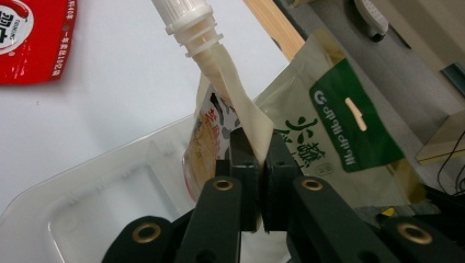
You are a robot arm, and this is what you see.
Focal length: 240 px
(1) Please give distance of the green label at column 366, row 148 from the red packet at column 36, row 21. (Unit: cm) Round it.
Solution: 36 cm.
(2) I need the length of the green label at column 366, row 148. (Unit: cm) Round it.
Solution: 7 cm.
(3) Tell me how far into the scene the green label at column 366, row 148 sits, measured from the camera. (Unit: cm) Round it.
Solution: 16 cm.
